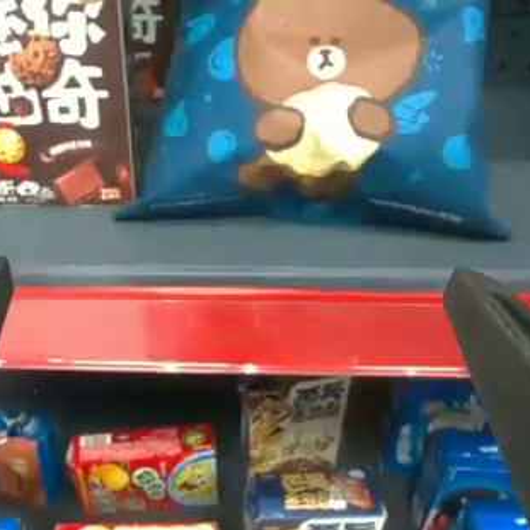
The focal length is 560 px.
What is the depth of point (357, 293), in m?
0.267
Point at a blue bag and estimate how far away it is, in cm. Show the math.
Location: (317, 130)
Edge pixels: (164, 102), (478, 118)
Size in the image = √((478 - 164)² + (118 - 102)²) = 314 px
Actual size ≈ 15.3 cm
Depth = focal length · actual size / size in the image = 560 · 15.3 / 314 = 27.3 cm
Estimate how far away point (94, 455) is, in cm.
60.2
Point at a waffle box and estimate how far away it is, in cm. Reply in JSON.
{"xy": [314, 512], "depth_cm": 46.4}
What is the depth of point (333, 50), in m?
0.262
